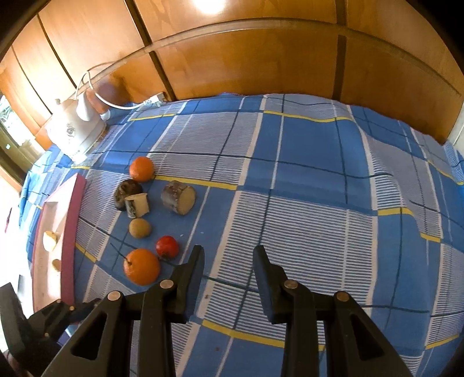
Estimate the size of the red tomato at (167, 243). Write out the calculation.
Physical span ≈ 2.4 cm
Endpoints: (165, 257), (169, 235)
Span in pixels = √((169 − 165)² + (257 − 235)²) = 22 px
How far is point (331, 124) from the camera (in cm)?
23.2
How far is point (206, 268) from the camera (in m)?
0.18
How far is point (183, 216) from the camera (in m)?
0.21
